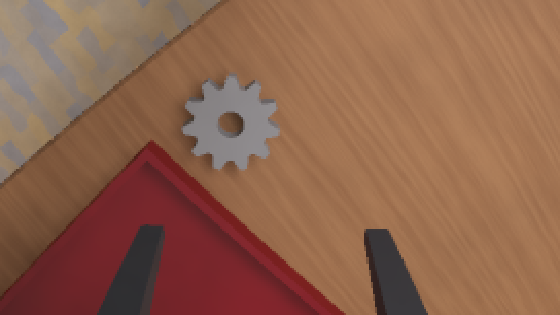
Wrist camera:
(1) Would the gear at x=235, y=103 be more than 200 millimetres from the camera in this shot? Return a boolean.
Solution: True
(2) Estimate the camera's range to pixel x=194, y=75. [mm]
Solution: 266 millimetres.
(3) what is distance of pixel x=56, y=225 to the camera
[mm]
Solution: 289 millimetres.
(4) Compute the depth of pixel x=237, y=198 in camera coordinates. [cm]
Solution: 28.7 centimetres.
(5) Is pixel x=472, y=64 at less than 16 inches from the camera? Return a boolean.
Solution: True
